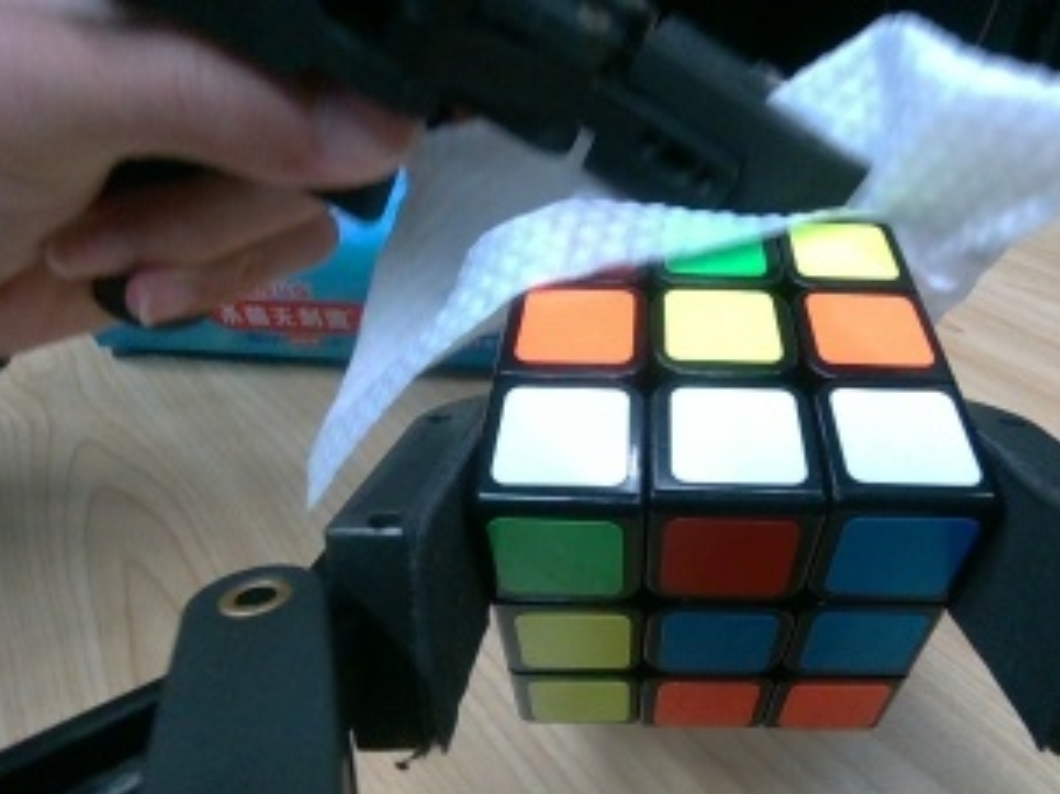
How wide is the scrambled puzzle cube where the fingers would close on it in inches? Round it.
2
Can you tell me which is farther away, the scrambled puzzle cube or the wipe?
wipe
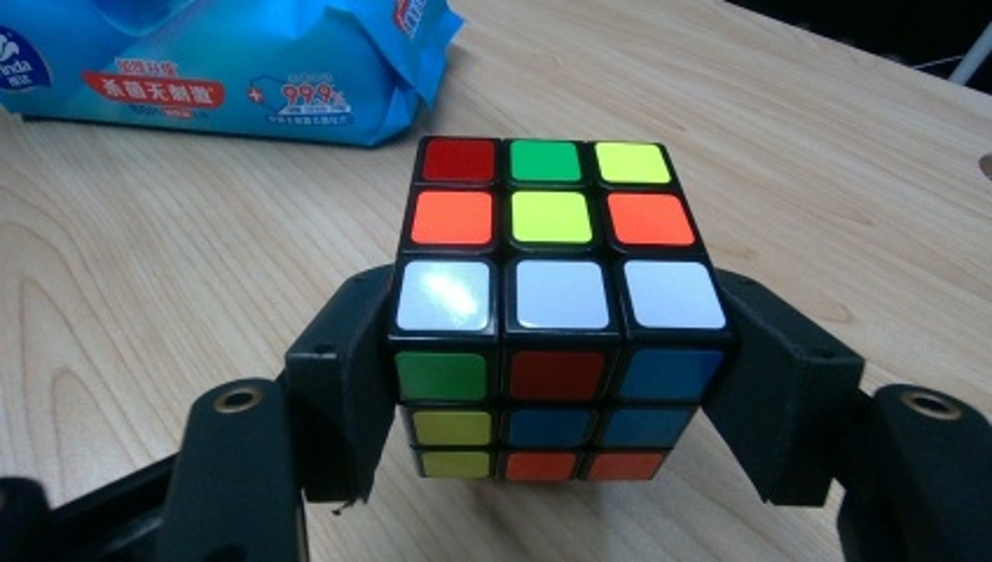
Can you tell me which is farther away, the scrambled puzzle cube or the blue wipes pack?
blue wipes pack
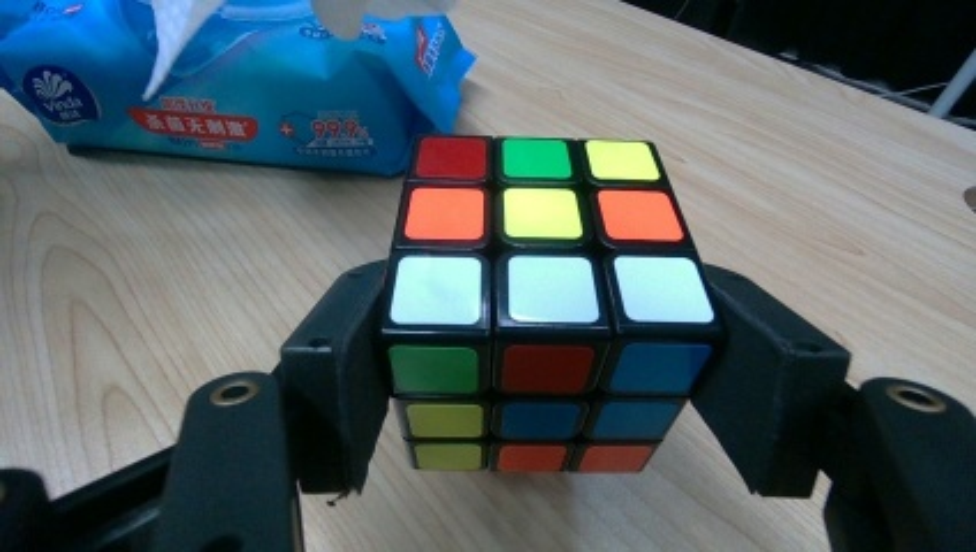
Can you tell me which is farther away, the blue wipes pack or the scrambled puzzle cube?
blue wipes pack
